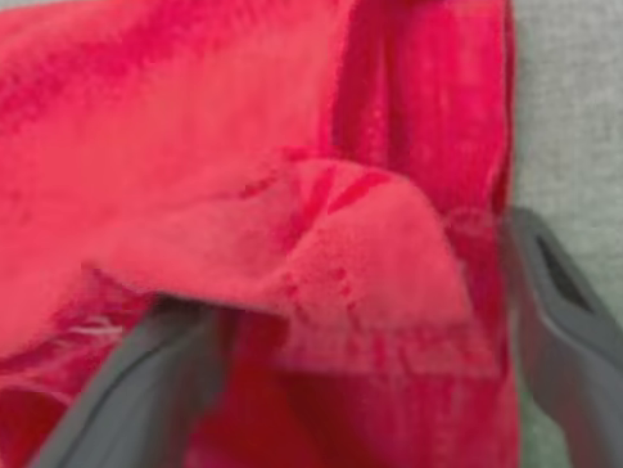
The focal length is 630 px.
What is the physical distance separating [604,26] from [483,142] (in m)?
0.032

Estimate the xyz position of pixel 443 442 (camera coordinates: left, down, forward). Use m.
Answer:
(-0.022, 0.035, 0.106)

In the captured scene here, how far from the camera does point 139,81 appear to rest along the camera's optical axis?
133mm

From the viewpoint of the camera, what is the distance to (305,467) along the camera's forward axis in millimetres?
109

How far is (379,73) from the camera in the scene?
11.4cm

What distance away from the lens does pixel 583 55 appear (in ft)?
0.365

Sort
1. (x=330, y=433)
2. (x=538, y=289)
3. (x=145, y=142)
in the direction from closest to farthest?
(x=538, y=289) → (x=330, y=433) → (x=145, y=142)

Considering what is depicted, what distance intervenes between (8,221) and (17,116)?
0.92 inches

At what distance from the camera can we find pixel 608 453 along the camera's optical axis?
0.067 meters

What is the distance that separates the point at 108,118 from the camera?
0.135 meters

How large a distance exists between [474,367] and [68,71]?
0.102 metres

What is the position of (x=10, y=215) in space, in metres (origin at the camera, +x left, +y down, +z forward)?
(0.065, -0.004, 0.140)

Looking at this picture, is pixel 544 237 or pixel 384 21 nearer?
pixel 544 237

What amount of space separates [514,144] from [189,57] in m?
0.068

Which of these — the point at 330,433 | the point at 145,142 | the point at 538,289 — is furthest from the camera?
the point at 145,142

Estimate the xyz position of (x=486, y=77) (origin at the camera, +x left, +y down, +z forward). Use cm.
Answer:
(-3.2, -2.9, 11.3)

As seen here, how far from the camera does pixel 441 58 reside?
0.376 ft

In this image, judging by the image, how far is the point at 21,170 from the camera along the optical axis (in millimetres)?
142

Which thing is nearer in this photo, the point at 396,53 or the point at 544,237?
the point at 544,237

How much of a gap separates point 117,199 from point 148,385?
0.064 meters

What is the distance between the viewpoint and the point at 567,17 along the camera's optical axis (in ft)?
0.372

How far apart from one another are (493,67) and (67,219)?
0.092 metres
